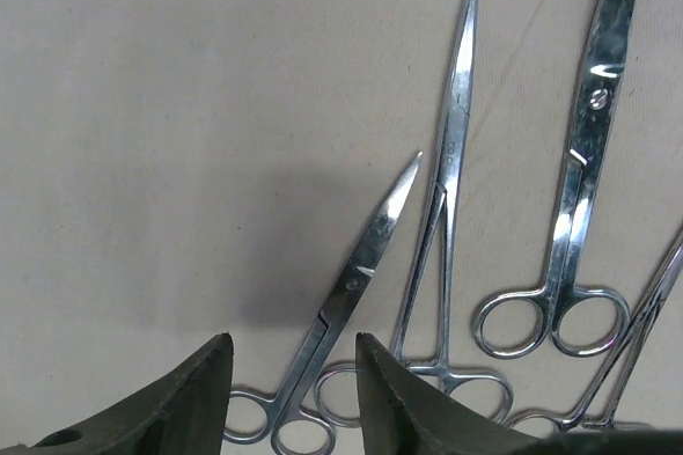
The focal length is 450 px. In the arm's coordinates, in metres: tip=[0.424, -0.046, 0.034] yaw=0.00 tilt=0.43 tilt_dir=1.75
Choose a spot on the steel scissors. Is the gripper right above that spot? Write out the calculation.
Steel scissors: at (558, 294)
Going straight down, the gripper lands at: (300, 316)
Error right in the image ≈ 0.088 m
Error up in the image ≈ 0.012 m
Image right, in the arm's axes = (cos(yaw), sin(yaw)) = (cos(0.00), sin(0.00)) = (1.000, 0.000)
Image up, in the arm's axes = (-sin(yaw), cos(yaw)) = (0.000, 1.000)
Move = error right · image right + error up · image up = 0.088 · (1.000, 0.000) + 0.012 · (0.000, 1.000) = (0.088, 0.012) m
Goal = tip + move = (0.424, -0.046) + (0.088, 0.012) = (0.512, -0.034) m
Distance to move = √(0.088² + 0.012²) = 0.089 m
Lined up (within 0.02 m)? 0.089 ≥ 0.02, so no
